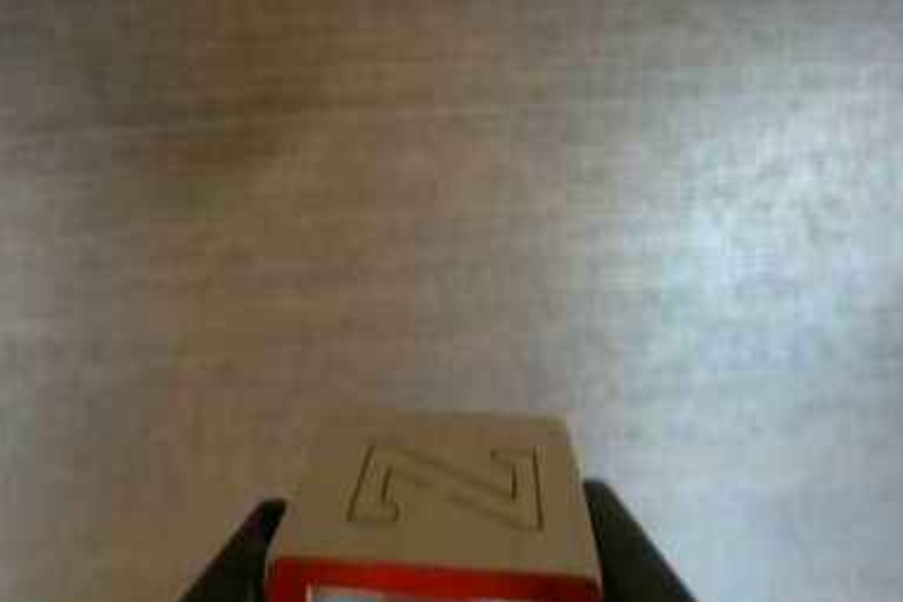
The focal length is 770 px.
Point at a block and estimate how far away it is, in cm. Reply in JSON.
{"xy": [432, 560], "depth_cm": 6.7}
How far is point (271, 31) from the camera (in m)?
0.11
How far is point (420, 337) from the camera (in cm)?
14.4
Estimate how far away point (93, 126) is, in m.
0.11
